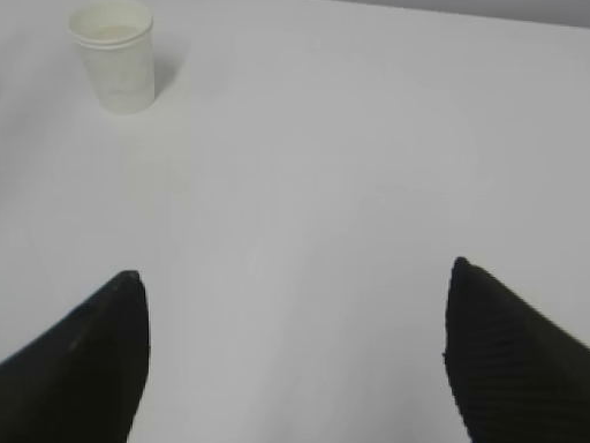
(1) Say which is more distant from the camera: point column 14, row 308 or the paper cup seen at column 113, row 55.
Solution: It would be the paper cup seen at column 113, row 55.
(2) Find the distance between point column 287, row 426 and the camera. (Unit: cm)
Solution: It's roughly 34.7 centimetres from the lens.
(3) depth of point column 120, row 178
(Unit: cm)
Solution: 46.6 centimetres.
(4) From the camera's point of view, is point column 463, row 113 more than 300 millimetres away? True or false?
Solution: True.
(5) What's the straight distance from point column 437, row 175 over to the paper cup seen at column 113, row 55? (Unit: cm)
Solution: Roughly 28.8 centimetres.
